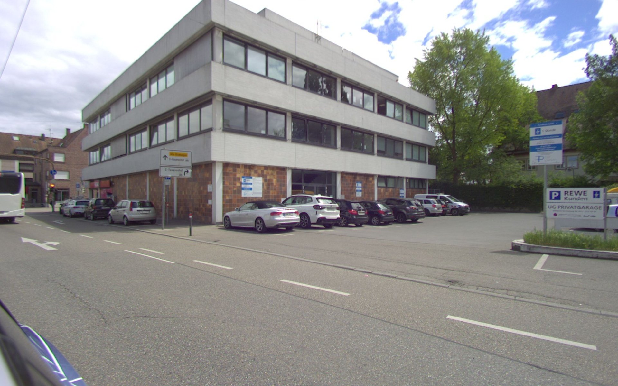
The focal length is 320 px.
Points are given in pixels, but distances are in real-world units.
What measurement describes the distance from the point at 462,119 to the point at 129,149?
37221 mm

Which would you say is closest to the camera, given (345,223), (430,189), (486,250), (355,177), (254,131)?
(486,250)

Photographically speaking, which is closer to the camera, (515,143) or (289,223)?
(289,223)

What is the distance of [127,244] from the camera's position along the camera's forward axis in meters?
11.0

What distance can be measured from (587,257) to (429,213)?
60.1 ft

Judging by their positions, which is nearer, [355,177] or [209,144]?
[209,144]

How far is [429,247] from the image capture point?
9520 mm

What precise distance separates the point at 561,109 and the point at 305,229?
56.0 m

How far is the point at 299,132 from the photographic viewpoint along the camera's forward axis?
29.6m

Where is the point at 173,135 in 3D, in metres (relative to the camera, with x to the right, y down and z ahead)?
(-8.84, -3.72, 21.70)

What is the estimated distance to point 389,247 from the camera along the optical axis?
9678mm

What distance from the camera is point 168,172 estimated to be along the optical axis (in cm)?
1567

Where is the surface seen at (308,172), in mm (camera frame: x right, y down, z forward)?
(358, -1447, 24535)

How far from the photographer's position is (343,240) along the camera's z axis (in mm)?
11398

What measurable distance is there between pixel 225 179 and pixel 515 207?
31.5 meters

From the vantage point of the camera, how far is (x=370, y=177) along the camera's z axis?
28.3 m

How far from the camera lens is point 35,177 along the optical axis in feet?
201

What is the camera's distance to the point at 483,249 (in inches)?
351

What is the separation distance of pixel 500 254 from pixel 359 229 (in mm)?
8176

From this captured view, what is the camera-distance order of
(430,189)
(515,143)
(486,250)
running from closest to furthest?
(486,250)
(430,189)
(515,143)

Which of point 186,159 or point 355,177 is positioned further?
point 355,177

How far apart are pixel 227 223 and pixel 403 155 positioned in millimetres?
22307

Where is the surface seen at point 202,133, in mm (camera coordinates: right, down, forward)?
(-5908, -3282, 18731)
